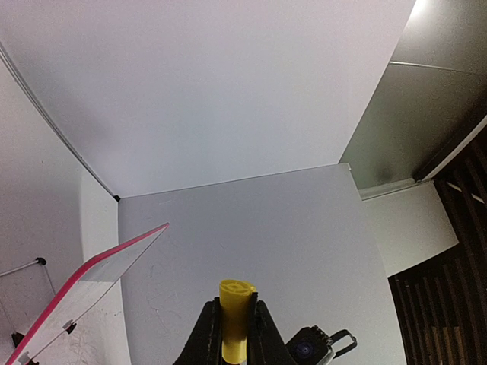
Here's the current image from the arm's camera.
need distance pixel <392, 126> to the yellow marker cap at pixel <236, 315>
[cm] 119.1 centimeters
How far apart are pixel <137, 25> and pixel <225, 102> in real space, point to point in cm? 30.5 centimeters
From where this photo was taken, how far away is pixel <247, 330> in cm? 8.7 centimeters
Find the depth of the yellow marker cap at pixel <236, 315>. [cm] 8.5 centimeters
